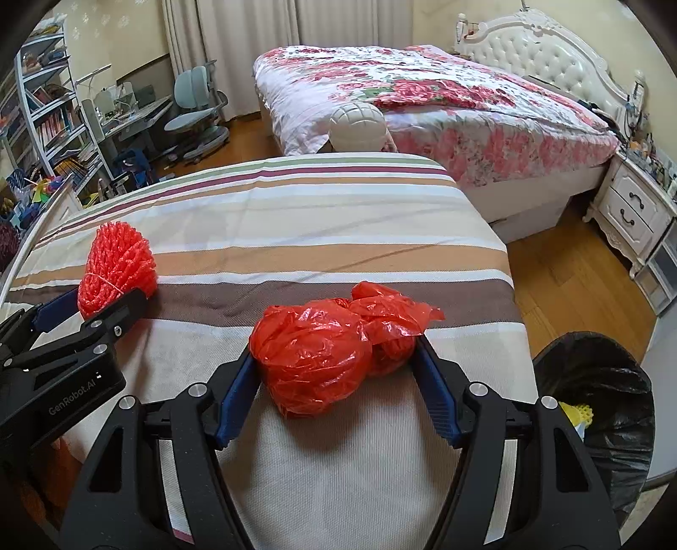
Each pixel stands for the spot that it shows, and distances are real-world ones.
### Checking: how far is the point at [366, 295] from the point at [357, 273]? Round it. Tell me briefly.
Close to 0.04 m.

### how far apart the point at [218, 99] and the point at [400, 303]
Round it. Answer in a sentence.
They're about 2.35 m apart.

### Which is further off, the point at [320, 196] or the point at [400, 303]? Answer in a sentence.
That would be the point at [320, 196].

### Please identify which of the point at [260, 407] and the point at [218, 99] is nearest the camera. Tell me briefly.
The point at [260, 407], by the look of it.

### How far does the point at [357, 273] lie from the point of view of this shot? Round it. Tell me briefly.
About 0.15 m.

